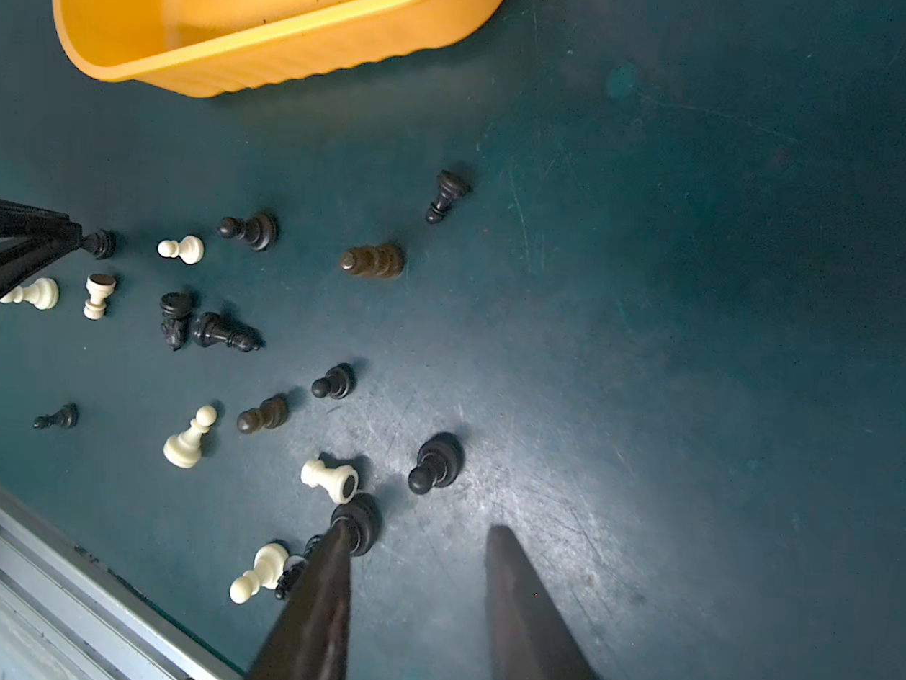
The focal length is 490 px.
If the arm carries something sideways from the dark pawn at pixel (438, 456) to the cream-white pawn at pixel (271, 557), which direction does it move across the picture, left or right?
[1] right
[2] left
2
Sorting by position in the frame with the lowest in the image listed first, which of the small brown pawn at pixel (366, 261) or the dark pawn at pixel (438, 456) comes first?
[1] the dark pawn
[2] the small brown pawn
1
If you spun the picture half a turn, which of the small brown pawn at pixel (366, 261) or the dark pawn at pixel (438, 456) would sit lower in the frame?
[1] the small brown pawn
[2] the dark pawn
1
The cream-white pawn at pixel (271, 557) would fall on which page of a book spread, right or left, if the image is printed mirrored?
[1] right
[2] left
1
